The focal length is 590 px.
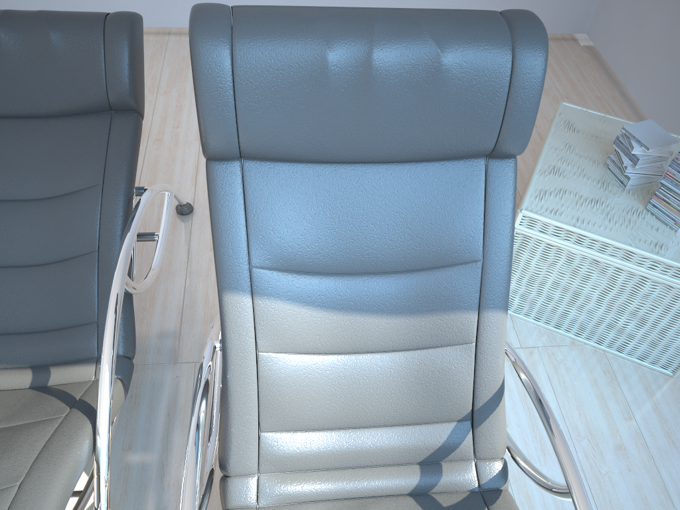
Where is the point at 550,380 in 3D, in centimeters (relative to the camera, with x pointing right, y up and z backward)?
(75, -45, -210)

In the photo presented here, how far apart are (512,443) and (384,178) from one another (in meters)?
0.75

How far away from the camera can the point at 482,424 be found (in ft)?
4.72

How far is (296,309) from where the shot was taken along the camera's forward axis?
4.43 feet

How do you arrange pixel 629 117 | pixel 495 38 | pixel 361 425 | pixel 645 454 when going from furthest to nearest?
pixel 629 117, pixel 645 454, pixel 361 425, pixel 495 38

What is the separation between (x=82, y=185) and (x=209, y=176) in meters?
0.65

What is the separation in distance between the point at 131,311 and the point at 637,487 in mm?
1650

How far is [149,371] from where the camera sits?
79.7 inches

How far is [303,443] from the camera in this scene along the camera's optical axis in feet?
4.66

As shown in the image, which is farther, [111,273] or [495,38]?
[111,273]

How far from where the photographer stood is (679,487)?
6.14ft

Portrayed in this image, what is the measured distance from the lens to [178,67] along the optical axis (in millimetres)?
3309

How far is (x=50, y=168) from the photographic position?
68.8 inches

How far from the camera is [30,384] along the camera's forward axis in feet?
5.26

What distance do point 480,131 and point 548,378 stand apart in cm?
118

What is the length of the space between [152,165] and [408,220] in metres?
1.75

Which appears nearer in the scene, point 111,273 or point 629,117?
point 111,273

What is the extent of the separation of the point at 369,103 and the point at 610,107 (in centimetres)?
260

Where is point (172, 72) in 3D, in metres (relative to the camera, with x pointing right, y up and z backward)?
(-0.93, 1.01, -3.27)

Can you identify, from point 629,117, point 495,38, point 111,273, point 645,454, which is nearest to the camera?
point 495,38

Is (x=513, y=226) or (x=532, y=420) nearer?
(x=513, y=226)

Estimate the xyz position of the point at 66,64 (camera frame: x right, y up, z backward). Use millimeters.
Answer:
(-798, 556, -1720)

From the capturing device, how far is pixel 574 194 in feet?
6.61
